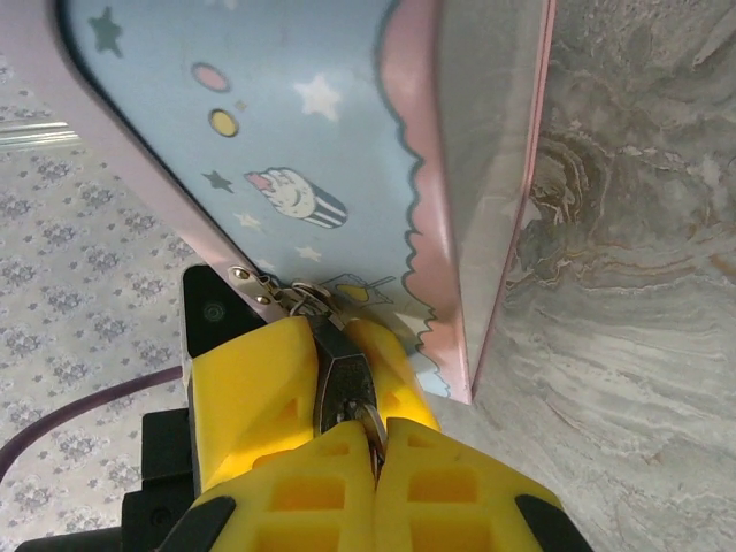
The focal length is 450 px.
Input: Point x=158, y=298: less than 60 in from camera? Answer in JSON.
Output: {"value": true}
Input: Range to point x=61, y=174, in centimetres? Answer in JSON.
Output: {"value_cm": 76.6}
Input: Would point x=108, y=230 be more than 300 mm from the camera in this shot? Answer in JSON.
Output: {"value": true}
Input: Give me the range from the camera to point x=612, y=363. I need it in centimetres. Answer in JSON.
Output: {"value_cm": 19.5}
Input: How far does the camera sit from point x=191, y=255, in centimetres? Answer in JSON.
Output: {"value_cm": 77.3}
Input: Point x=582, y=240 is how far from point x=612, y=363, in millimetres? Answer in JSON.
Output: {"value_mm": 56}
